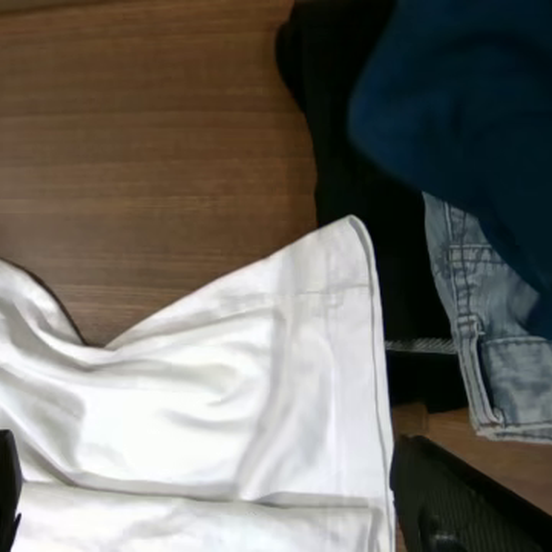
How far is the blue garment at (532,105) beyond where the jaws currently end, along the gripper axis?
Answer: Estimated 15.3 centimeters.
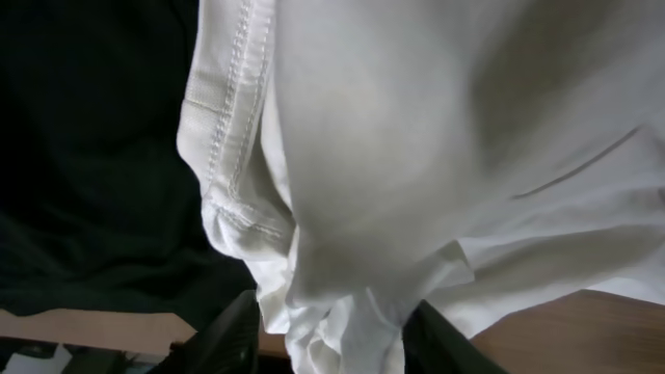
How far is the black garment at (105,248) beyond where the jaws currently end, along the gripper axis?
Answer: Estimated 10.1 centimeters.
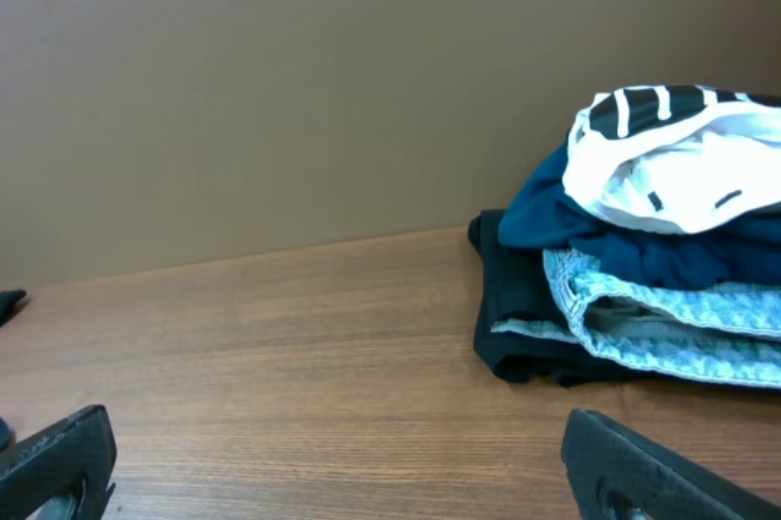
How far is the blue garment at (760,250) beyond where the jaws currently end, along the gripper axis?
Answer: Estimated 21.4 centimeters.
